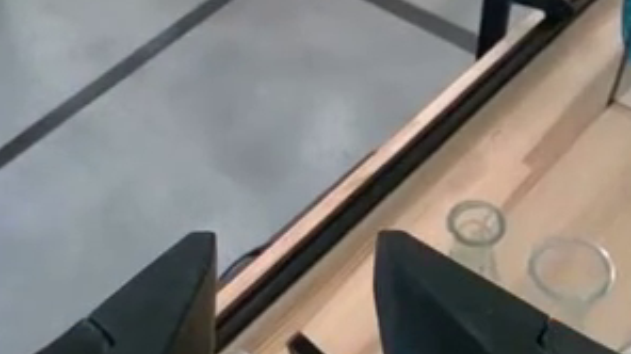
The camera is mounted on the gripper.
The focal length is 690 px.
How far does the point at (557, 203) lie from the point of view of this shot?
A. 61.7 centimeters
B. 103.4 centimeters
A
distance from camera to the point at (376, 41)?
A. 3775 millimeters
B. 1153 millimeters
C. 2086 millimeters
C
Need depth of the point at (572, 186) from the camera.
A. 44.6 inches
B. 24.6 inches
B
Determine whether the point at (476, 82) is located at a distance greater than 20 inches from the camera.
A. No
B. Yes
B
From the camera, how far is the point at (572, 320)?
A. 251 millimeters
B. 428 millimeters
B
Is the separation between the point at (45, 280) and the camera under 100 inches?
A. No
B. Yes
B
